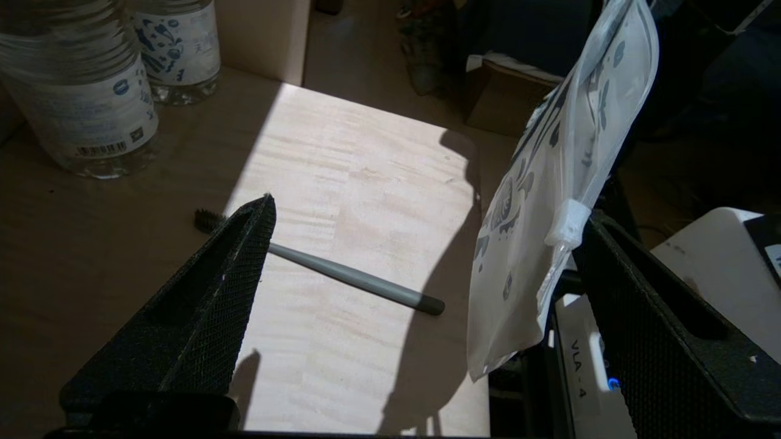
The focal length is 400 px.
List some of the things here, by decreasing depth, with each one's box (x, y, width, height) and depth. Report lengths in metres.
cardboard box: [465, 60, 91, 78], 1.493 m
clear plastic water bottle: [130, 0, 90, 105], 0.277 m
gray brush: [195, 209, 250, 107], 0.263 m
clear plastic water bottle: [0, 0, 159, 178], 0.204 m

